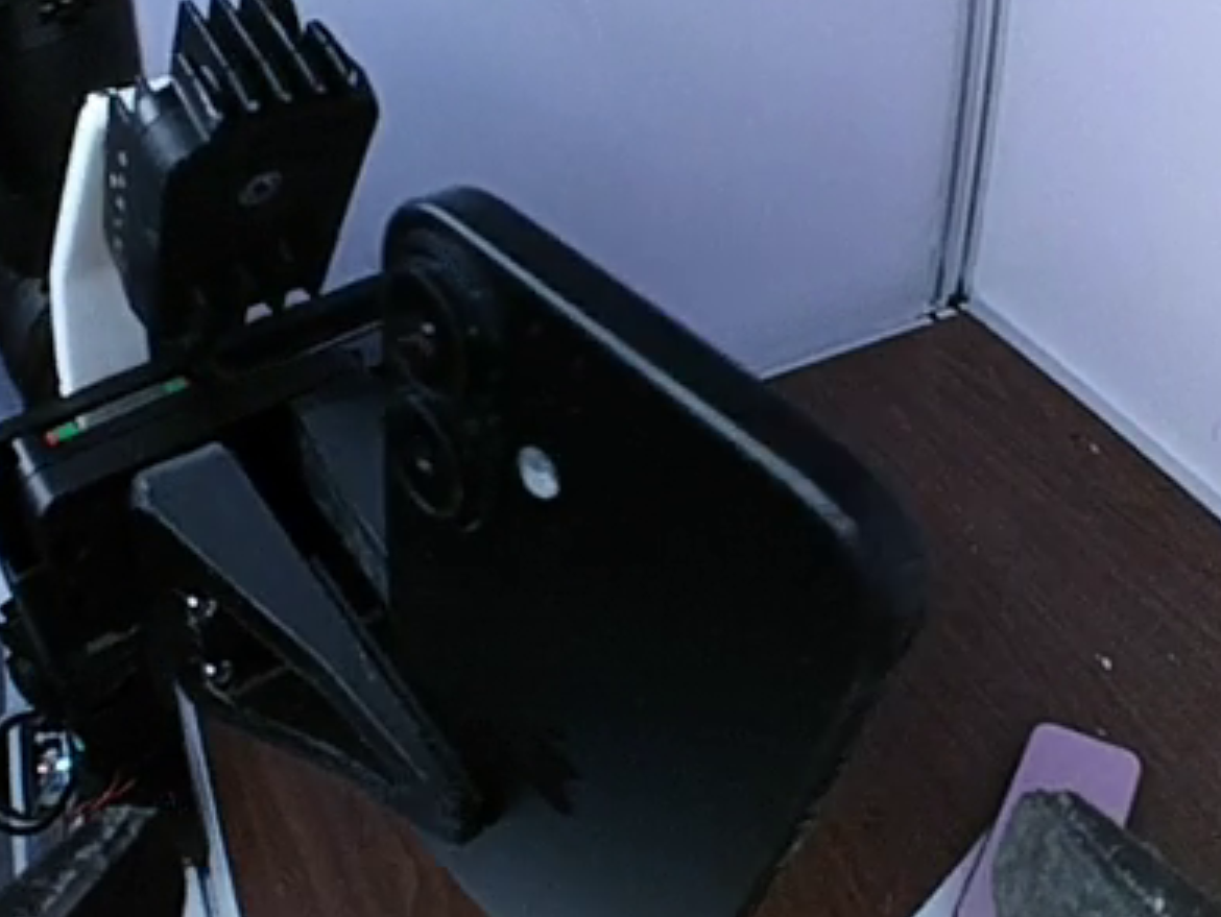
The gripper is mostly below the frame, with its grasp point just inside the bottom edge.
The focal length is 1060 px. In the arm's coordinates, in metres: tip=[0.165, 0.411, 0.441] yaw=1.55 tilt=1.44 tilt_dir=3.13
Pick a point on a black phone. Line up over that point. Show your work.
Black phone: pixel (655, 589)
Spot straight below the gripper: below the image
Gap right in the image ≈ 0.008 m
Gap up in the image ≈ 0.022 m
Image right, in the arm's axes = (cos(yaw), sin(yaw)) = (cos(1.55), sin(1.55)) = (0.021, 1.000)
Image up, in the arm's axes = (-sin(yaw), cos(yaw)) = (-1.000, 0.021)
Move = gap right × image right + gap up × image up = 0.008 × (0.021, 1.000) + 0.022 × (-1.000, 0.021) = (-0.022, 0.008) m
Goal = tip + move = (0.165, 0.411) + (-0.022, 0.008) = (0.143, 0.419) m
Distance to move = √((-0.022)² + 0.008²) = 0.023 m
Lined up before moving (within 0.02 m)? 0.023 ≥ 0.02, so no
